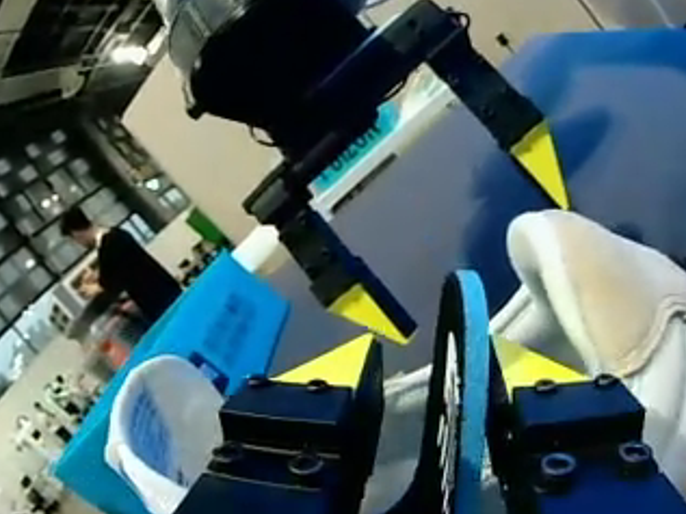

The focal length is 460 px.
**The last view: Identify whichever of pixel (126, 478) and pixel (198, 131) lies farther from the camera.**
Depth comparison of pixel (126, 478) and pixel (198, 131): the farther is pixel (198, 131).

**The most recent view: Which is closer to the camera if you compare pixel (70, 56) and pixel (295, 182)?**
Between pixel (70, 56) and pixel (295, 182), the lens is nearest to pixel (295, 182).

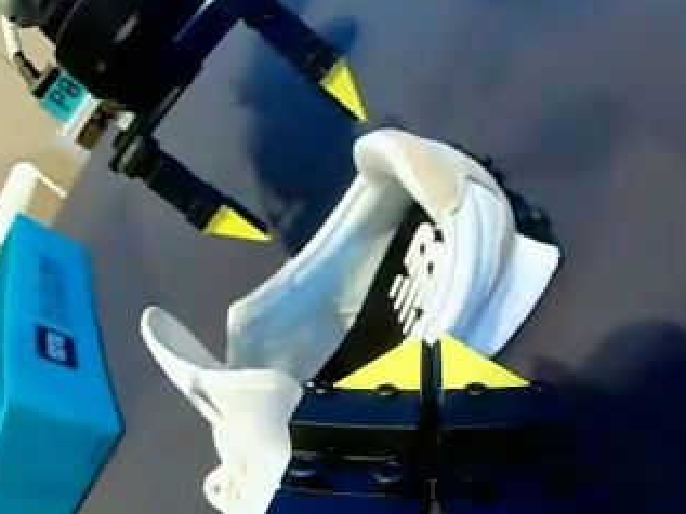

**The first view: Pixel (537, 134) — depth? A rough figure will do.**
The z-distance from the camera to pixel (537, 134) is 167 millimetres.

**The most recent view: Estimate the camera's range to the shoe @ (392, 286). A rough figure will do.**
From the lens, the shoe @ (392, 286) is about 247 millimetres away.

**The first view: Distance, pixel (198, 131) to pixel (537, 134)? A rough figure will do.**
The vector from pixel (198, 131) to pixel (537, 134) has a length of 2582 millimetres.

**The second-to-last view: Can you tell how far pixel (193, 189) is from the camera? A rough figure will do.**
Pixel (193, 189) lies at roughly 2683 millimetres from the camera.

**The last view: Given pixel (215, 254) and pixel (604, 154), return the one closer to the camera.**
Between pixel (215, 254) and pixel (604, 154), the lens is nearest to pixel (604, 154).

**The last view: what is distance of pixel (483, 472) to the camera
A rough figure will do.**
The photo places pixel (483, 472) at a depth of 73 millimetres.

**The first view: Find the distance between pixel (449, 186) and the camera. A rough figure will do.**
The camera is separated from pixel (449, 186) by 570 millimetres.

